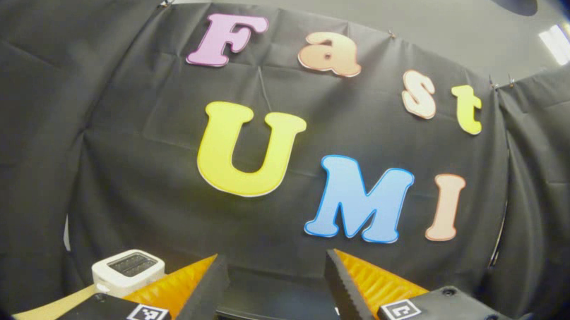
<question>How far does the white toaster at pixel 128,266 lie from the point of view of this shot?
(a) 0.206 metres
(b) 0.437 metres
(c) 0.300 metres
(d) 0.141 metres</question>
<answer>b</answer>
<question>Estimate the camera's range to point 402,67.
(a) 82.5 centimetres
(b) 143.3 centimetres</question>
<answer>a</answer>
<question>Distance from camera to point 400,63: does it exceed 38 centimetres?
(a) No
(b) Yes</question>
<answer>b</answer>
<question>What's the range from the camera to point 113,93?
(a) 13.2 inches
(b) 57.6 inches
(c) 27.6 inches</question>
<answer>c</answer>
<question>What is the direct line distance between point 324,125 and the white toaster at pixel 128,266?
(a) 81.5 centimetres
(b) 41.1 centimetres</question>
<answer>a</answer>
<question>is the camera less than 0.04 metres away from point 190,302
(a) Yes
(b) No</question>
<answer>b</answer>
